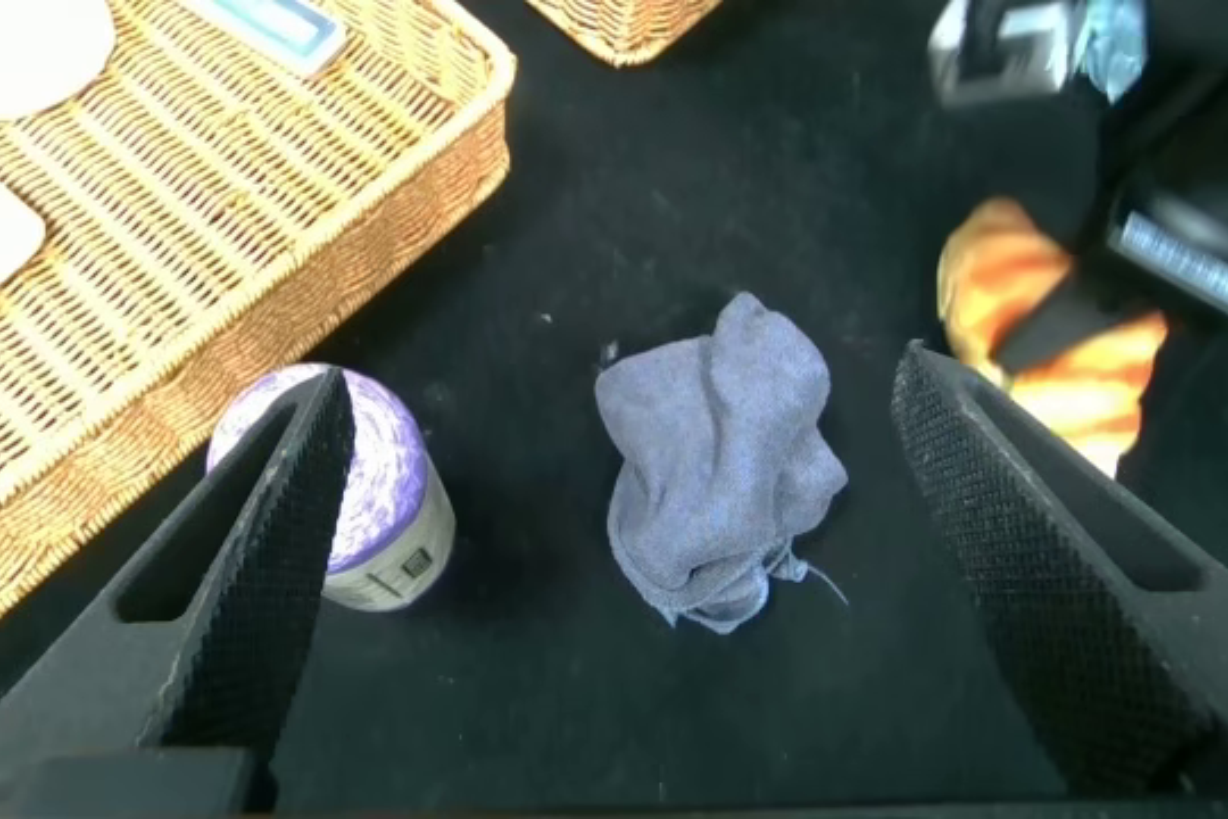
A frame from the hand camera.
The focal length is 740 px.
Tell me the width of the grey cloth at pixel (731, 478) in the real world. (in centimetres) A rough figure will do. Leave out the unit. 9
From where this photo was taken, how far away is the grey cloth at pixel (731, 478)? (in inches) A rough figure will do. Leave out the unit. 11
